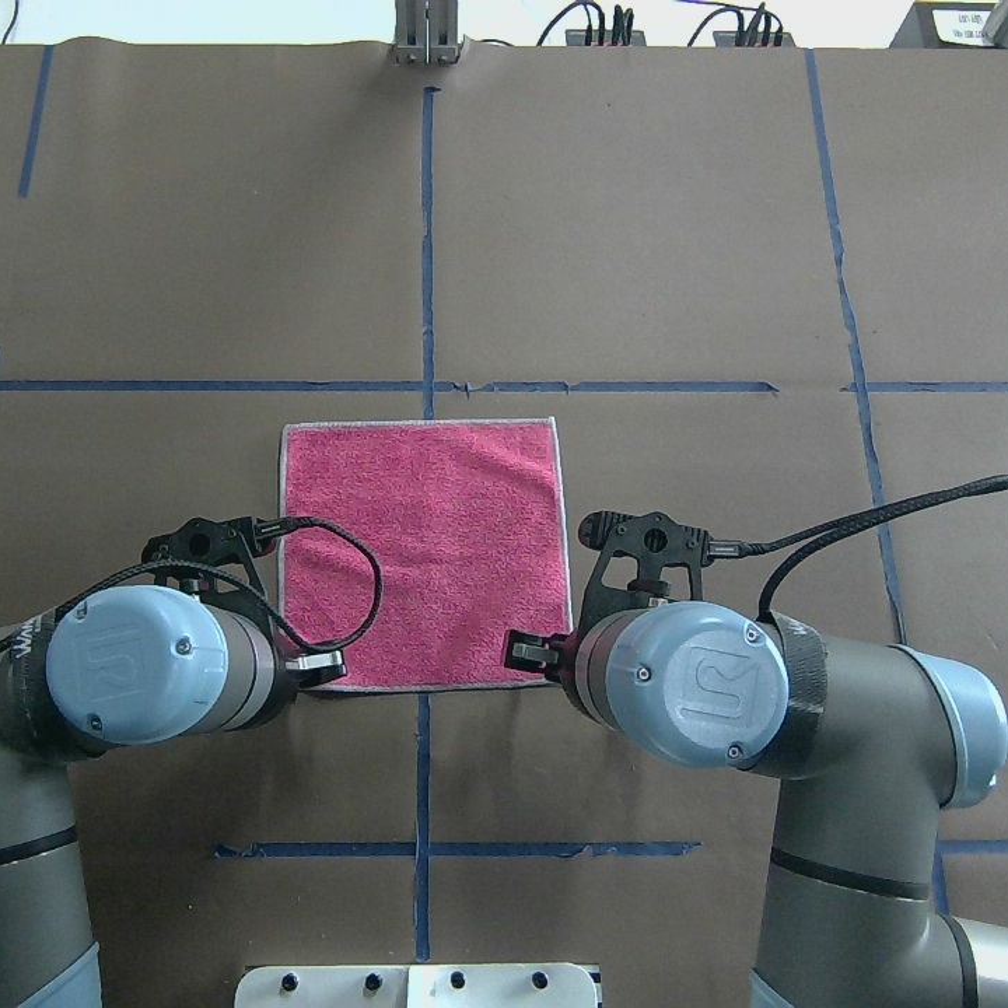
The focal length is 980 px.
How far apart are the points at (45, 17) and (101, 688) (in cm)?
104.4
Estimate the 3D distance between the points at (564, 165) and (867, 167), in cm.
30.5
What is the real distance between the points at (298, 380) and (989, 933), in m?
0.666
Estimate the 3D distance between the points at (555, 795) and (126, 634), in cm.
41.9
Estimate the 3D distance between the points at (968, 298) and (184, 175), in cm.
77.3
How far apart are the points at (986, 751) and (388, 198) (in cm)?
73.0
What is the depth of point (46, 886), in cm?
48.6
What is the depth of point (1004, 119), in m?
1.018
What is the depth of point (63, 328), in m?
0.915
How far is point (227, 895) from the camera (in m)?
0.742
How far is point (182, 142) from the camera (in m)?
0.989
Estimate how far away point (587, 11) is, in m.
1.139
